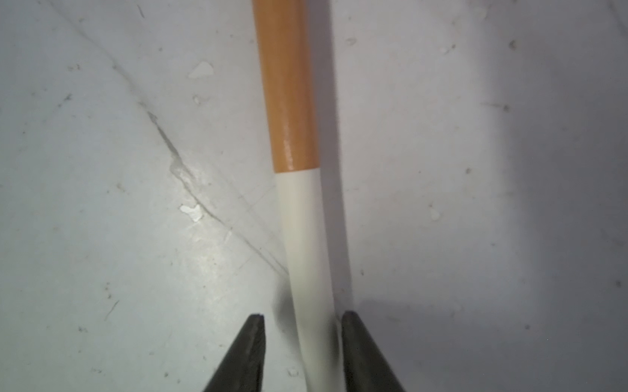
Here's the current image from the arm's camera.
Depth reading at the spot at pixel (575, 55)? 89 millimeters
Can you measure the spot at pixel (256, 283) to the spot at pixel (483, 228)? 90 millimeters
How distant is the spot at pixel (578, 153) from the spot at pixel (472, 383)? 88 millimeters
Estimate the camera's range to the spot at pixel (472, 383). 104 millimeters
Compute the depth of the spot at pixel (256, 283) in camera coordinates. 108 millimeters
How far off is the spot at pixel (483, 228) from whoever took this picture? 98 millimeters
